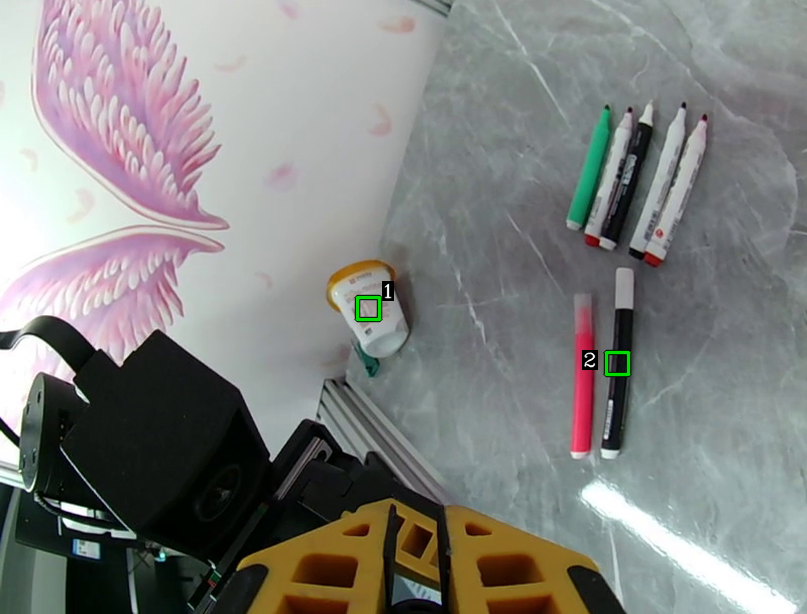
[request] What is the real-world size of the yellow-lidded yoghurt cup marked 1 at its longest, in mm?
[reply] 129 millimeters
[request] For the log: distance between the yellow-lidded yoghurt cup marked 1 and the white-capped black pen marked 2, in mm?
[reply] 324 millimeters
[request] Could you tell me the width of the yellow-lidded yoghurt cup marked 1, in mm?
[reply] 75 millimeters
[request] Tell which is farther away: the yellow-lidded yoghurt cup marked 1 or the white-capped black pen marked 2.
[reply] the yellow-lidded yoghurt cup
